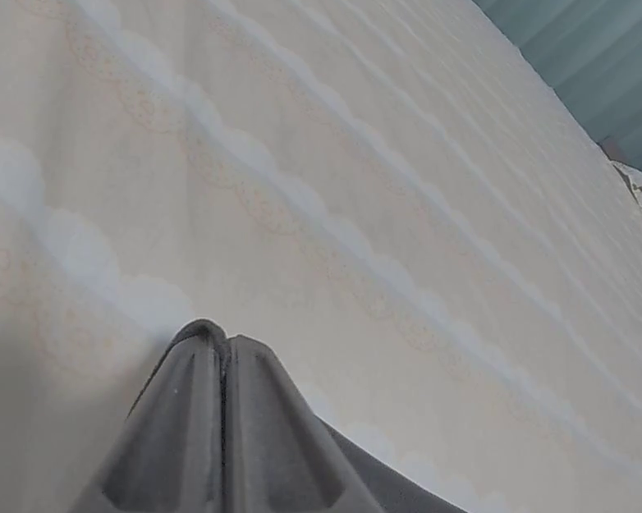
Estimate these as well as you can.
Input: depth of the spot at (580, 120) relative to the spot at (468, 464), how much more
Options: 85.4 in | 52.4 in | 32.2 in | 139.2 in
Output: 52.4 in
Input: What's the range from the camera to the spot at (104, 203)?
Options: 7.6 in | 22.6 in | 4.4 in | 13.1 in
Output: 4.4 in
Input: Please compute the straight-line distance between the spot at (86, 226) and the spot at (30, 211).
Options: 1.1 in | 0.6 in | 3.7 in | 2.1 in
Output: 0.6 in
